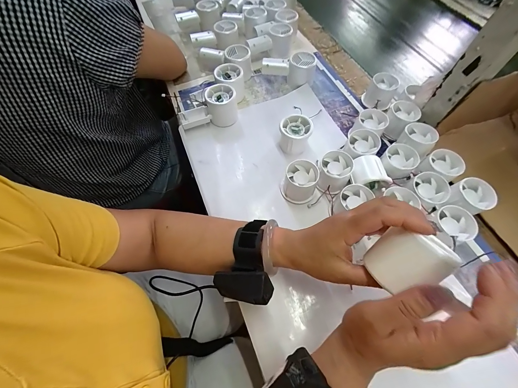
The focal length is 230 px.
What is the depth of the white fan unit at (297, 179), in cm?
37.9
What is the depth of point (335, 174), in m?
0.360
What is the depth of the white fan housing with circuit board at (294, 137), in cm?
42.1
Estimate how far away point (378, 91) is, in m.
0.449
